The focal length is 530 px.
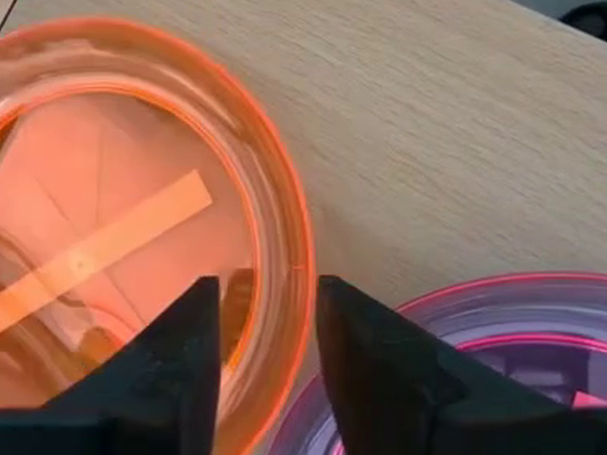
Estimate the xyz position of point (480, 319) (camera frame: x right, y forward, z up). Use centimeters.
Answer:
(4.6, 15.0, -2.4)

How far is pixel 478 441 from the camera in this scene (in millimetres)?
55

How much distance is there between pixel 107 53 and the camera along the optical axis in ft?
0.543

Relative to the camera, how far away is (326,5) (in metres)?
0.168

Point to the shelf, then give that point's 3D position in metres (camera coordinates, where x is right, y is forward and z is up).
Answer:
(473,120), at (0.048, 0.162, 0.031)

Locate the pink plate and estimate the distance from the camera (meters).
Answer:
(555, 382), 0.150 meters

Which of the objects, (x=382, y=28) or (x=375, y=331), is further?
(x=382, y=28)

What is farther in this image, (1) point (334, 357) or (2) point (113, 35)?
(2) point (113, 35)

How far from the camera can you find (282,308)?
0.155m

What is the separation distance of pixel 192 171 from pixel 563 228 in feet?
0.355

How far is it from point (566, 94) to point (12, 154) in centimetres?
17.8

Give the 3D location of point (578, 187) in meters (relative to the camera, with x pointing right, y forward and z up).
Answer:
(0.075, 0.159, 0.011)

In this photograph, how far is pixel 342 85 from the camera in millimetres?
166

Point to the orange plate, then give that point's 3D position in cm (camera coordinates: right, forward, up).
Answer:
(89, 234), at (-7.2, 17.1, -0.3)

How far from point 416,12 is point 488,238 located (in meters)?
0.071

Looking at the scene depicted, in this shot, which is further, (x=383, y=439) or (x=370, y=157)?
(x=370, y=157)

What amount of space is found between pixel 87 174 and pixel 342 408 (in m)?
0.123

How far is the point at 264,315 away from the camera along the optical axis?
158mm

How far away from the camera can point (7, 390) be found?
17.2 centimetres

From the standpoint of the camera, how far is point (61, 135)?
173mm
